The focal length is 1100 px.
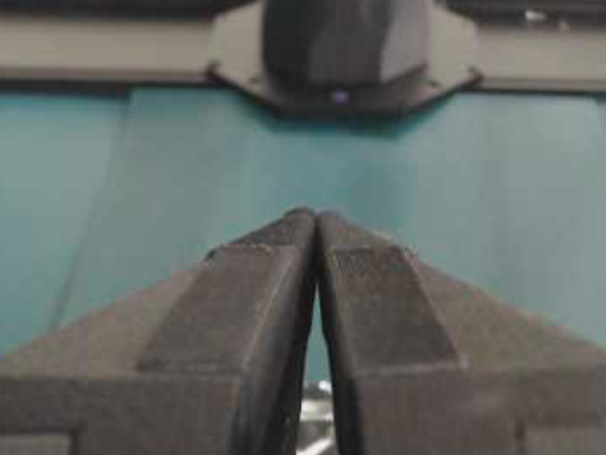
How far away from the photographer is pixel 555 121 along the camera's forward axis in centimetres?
71.2

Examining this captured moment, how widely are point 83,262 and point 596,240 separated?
0.276m

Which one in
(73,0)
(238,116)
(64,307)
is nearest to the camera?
(64,307)

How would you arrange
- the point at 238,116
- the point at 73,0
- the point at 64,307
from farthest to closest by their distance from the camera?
1. the point at 73,0
2. the point at 238,116
3. the point at 64,307

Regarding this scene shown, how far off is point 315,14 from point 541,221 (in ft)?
0.679

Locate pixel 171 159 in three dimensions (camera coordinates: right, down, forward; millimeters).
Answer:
(-80, -41, 666)

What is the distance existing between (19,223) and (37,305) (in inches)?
3.09

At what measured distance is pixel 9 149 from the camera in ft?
2.221

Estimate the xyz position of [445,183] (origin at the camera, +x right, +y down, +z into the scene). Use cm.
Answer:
(8.4, -2.6, 64.6)

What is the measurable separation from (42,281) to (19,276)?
13 mm

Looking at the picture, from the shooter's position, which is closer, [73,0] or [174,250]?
[174,250]

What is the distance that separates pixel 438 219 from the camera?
0.612 m

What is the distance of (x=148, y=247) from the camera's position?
23.13 inches

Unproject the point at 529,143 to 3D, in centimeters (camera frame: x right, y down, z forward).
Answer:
(14.3, -5.3, 68.9)

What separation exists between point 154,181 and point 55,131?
0.301 ft

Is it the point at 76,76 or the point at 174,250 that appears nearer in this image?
the point at 174,250

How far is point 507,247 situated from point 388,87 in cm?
18.4

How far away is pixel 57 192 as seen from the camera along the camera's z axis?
635 millimetres

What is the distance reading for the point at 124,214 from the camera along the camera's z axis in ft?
2.015

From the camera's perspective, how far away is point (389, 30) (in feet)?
2.358

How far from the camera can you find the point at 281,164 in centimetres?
66.0

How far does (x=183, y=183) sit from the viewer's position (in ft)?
2.106
